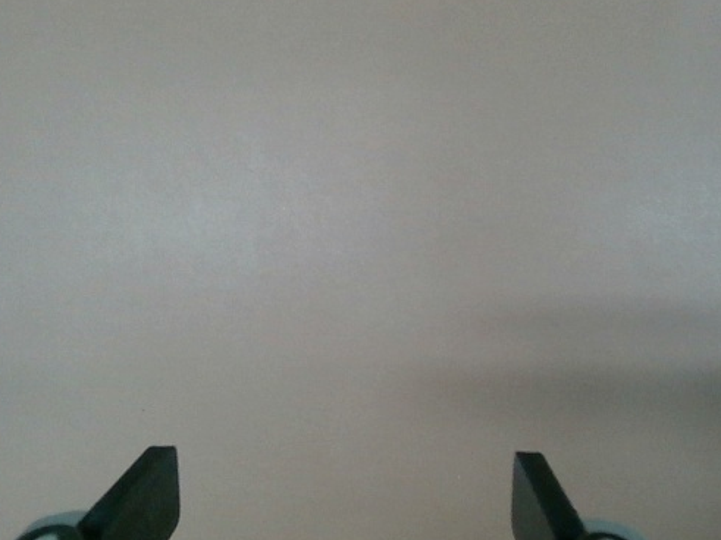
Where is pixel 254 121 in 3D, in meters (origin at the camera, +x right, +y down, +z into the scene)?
(-0.115, -0.162, 0.622)

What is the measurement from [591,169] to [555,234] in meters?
0.078

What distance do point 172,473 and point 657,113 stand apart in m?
0.612

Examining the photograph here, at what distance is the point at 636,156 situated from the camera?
1.942 feet

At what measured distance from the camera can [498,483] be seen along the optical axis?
0.600 meters

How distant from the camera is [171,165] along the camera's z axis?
2.065ft

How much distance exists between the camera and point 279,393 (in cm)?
61.9

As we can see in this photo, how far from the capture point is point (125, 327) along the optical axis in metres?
0.633

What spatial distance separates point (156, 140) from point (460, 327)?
1.277ft

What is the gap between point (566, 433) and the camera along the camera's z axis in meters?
0.595

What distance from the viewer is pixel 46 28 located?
639mm

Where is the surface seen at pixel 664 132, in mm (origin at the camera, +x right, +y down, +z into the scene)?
(323, -146, 589)

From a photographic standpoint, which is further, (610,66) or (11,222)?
(11,222)

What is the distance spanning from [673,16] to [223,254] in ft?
1.789

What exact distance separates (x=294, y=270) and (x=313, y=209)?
7.0cm

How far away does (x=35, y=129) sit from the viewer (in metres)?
0.640

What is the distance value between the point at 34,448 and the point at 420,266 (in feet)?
1.548

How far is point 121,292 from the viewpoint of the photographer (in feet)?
2.078

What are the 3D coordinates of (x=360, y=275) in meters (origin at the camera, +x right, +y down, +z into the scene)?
(0.000, 0.005, 0.614)

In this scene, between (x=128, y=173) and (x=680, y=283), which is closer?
(x=680, y=283)
